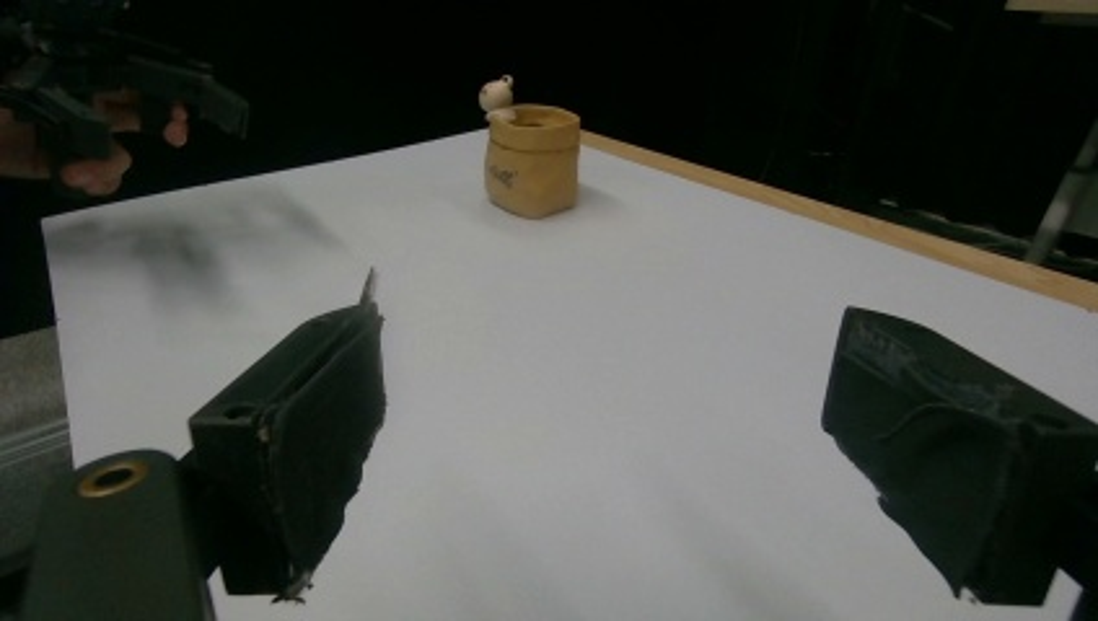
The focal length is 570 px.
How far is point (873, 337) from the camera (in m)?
0.08
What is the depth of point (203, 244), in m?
0.43
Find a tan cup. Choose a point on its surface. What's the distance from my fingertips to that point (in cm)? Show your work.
Where the fingertips would meet: at (592, 342), depth ≈ 11.2 cm
Tan cup: at (532, 159), depth ≈ 44.6 cm
Ahead = object depth - fingertip depth = 44.6 - 11.2 = 33.4 cm
Right of the fingertips ≈ -2.1 cm
Down from the fingertips ≈ -12.6 cm
Distance = √(ahead² + right² + down²) = √(33.4² + (-2.1)² + (-12.6)²) = 35.8 cm
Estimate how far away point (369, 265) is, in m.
0.40
